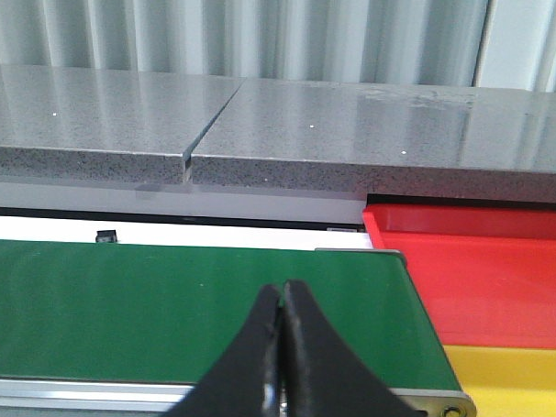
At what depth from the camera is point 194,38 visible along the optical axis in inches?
39.31

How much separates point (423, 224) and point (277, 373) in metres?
0.512

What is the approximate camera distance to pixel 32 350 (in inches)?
10.77

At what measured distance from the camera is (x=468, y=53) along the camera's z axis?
3.267 ft

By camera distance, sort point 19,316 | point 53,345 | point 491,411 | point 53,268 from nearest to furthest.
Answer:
point 53,345 < point 19,316 < point 491,411 < point 53,268

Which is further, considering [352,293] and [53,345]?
[352,293]

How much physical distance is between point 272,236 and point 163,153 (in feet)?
0.534

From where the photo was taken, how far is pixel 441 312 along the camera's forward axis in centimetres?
42.3

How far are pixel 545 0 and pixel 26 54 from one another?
1.151m

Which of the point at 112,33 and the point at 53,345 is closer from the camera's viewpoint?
the point at 53,345

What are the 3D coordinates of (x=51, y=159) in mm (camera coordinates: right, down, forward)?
(-265, -58, 533)

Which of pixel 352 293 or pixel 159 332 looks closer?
pixel 159 332

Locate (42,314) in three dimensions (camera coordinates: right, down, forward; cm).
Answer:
(-15.5, 7.0, 30.3)

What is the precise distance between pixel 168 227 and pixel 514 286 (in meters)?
0.393

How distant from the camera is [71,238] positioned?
52.8cm

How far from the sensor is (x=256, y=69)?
1.024 metres

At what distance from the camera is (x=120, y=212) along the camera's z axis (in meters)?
0.579

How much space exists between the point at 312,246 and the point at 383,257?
0.517 feet

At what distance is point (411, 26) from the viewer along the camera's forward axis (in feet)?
3.198

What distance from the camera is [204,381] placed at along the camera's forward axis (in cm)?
7.3

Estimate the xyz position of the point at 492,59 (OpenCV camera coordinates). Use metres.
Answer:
(0.475, -0.332, 0.998)

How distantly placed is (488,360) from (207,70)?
87.3 centimetres

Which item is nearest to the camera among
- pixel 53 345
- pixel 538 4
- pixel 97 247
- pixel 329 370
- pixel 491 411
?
pixel 329 370
